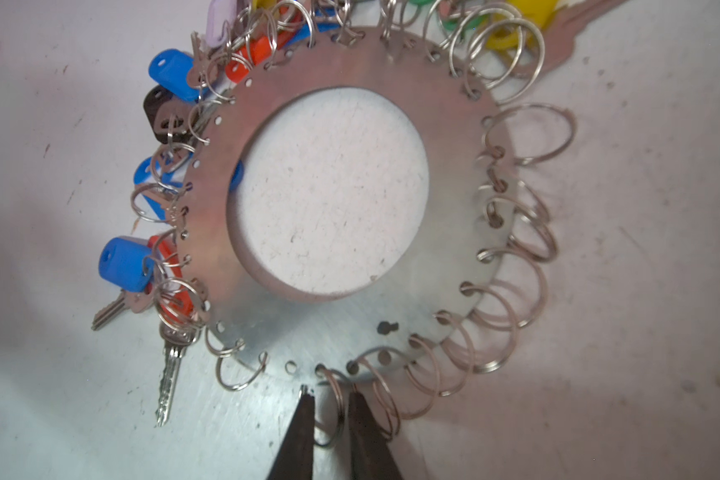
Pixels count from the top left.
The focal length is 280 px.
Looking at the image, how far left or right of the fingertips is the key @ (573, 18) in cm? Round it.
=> Right: 9 cm
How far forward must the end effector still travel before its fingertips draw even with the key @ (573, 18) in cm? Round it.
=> 6 cm
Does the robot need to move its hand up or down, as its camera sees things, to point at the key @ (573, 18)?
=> Up
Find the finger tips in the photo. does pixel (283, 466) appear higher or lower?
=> Lower
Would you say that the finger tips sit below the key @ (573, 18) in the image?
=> Yes
